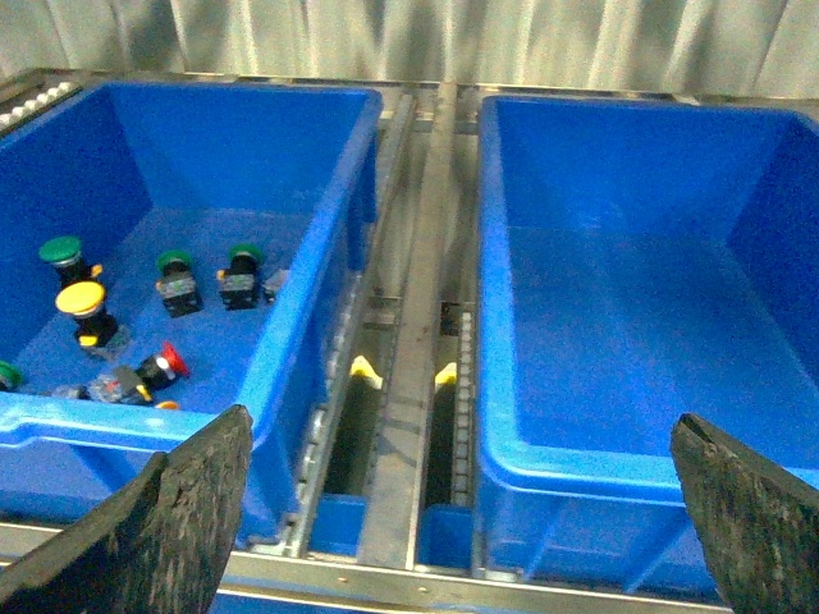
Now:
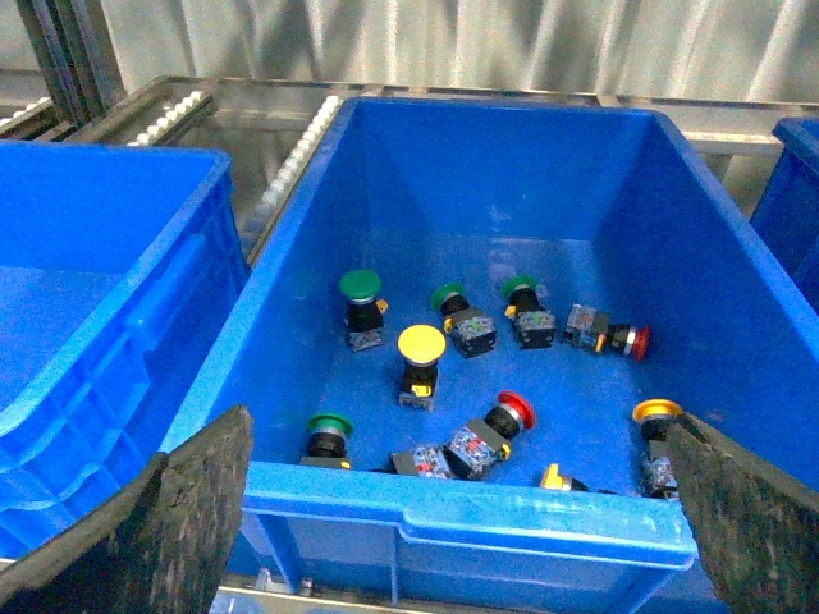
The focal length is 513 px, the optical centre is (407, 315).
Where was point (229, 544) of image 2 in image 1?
on the gripper
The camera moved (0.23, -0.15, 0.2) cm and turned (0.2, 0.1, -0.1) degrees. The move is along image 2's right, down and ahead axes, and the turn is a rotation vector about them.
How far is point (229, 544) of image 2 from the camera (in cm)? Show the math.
Match in image 1: it moves with the camera, so can't triangulate
Depth ~ 9.1 cm
